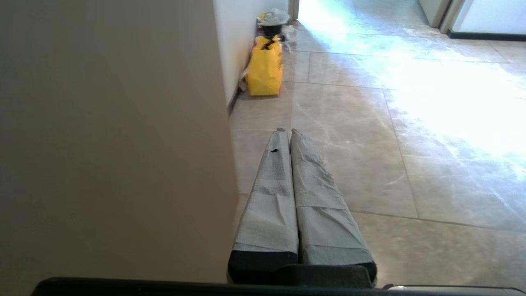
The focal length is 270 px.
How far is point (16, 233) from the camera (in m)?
0.137
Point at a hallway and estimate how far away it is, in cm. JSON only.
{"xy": [404, 97], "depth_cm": 141.8}
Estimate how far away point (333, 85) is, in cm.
150.3
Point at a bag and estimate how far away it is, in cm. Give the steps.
Position in the image: (265, 65)
Edges: (265, 38), (265, 95)
Size in pixels = 95 - 38 = 57 px
Real size ≈ 29.5 cm
Depth = focal length × real size / size in pixels = 270 × 29.5 / 57 = 139.7 cm
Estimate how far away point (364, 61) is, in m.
1.708
